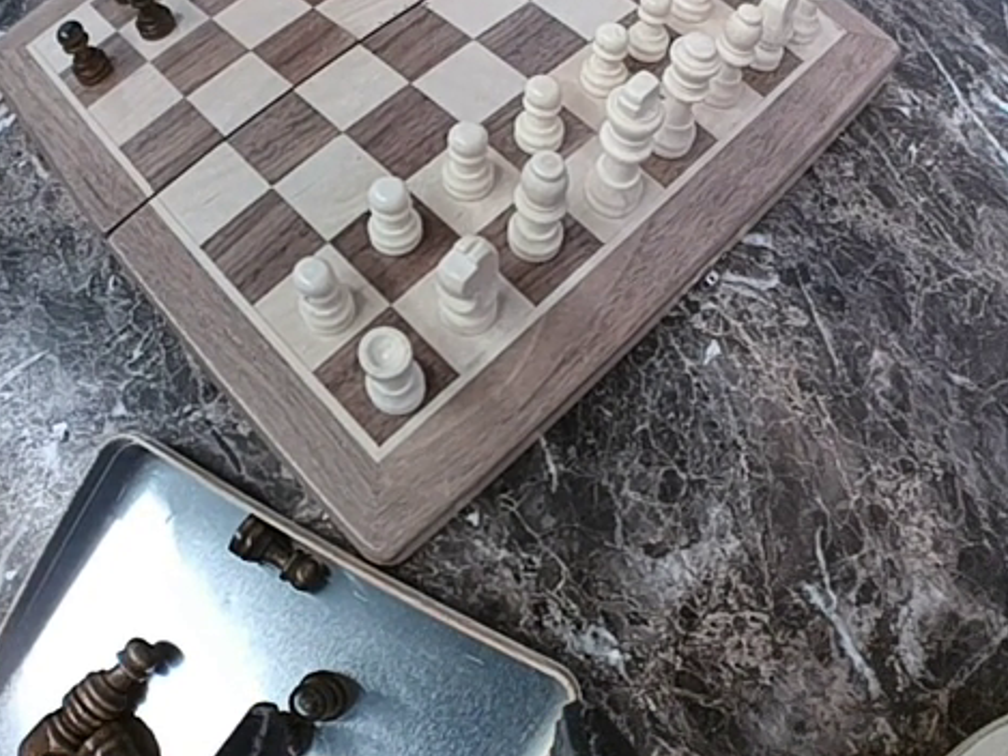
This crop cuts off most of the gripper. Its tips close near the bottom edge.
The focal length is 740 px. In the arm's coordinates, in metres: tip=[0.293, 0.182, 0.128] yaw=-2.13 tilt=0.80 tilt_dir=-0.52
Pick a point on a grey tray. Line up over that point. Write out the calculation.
Grey tray: pixel (443, 748)
Going straight down, the gripper lands at: (443, 678)
Offset right in the picture ≈ 0.001 m
Offset up in the picture ≈ -0.022 m
Picture right, in the arm's axes = (cos(yaw), sin(yaw)) = (cos(-2.13), sin(-2.13)) = (-0.531, -0.848)
Picture up, in the arm's axes = (-sin(yaw), cos(yaw)) = (0.848, -0.531)
Move = offset right · picture right + offset up · picture up = 0.001 · (-0.531, -0.848) + (-0.022) · (0.848, -0.531) = (-0.019, 0.011) m
Goal = tip + move = (0.293, 0.182) + (-0.019, 0.011) = (0.274, 0.193) m
Distance to move = √((-0.019)² + 0.011²) = 0.022 m
Lined up to begin with (within 0.02 m)? 0.022 ≥ 0.02, so no
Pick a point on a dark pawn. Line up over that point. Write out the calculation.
Dark pawn: pixel (89, 61)
Going straight down, the gripper lands at: (443, 678)
Offset right in the picture ≈ -0.134 m
Offset up in the picture ≈ 0.214 m
Picture right, in the arm's axes = (cos(yaw), sin(yaw)) = (cos(-2.13), sin(-2.13)) = (-0.531, -0.848)
Picture up, in the arm's axes = (-sin(yaw), cos(yaw)) = (0.848, -0.531)
Move = offset right · picture right + offset up · picture up = -0.134 · (-0.531, -0.848) + 0.214 · (0.848, -0.531) = (0.253, 0.000) m
Goal = tip + move = (0.293, 0.182) + (0.253, 0.000) = (0.546, 0.182) m
Distance to move = √(0.253² + 0.000²) = 0.253 m
Lined up to begin with (within 0.02 m)? 0.253 ≥ 0.02, so no
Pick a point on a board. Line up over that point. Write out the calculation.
Board: pixel (357, 20)
Going straight down, the gripper lands at: (443, 678)
Offset right in the picture ≈ -0.028 m
Offset up in the picture ≈ 0.226 m
Picture right, in the arm's axes = (cos(yaw), sin(yaw)) = (cos(-2.13), sin(-2.13)) = (-0.531, -0.848)
Picture up, in the arm's axes = (-sin(yaw), cos(yaw)) = (0.848, -0.531)
Move = offset right · picture right + offset up · picture up = -0.028 · (-0.531, -0.848) + 0.226 · (0.848, -0.531) = (0.207, -0.096) m
Goal = tip + move = (0.293, 0.182) + (0.207, -0.096) = (0.500, 0.086) m
Distance to move = √(0.207² + (-0.096)²) = 0.228 m
Lined up to begin with (within 0.02 m)? 0.228 ≥ 0.02, so no
